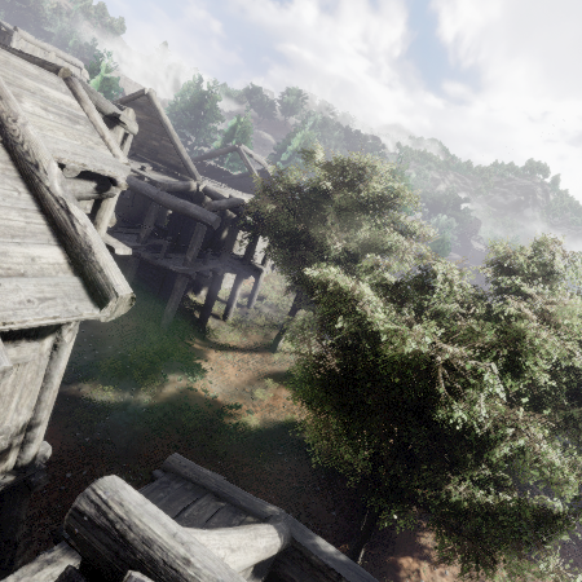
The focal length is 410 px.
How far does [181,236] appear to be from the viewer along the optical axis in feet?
62.1

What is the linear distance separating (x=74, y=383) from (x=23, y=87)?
900cm

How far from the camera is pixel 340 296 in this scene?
28.5 feet

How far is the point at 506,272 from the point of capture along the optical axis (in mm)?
11627

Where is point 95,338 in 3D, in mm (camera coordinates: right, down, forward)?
(-6909, 1598, 15236)

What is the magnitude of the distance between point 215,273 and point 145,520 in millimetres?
15796

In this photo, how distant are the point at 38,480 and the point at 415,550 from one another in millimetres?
9331

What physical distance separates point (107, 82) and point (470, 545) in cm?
3731

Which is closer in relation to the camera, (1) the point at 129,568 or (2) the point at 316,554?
(1) the point at 129,568

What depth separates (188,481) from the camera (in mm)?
7992

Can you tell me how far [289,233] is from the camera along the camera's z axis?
15.2 m

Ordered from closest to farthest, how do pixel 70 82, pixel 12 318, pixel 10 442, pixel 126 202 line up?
pixel 12 318, pixel 10 442, pixel 70 82, pixel 126 202

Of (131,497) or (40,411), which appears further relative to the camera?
(40,411)

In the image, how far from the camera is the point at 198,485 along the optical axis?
794 centimetres

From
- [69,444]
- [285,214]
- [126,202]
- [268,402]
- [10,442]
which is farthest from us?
[126,202]

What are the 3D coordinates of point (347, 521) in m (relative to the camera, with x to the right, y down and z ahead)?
(1.55, 6.13, 11.55)

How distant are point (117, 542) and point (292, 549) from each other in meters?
5.40

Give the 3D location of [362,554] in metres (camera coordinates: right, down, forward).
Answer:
(1.83, 6.52, 10.82)

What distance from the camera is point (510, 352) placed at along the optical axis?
25.2 feet

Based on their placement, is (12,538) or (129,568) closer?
(129,568)

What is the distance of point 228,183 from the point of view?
33.9 metres

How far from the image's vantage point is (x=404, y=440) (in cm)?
876

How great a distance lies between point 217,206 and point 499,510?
13.5 m
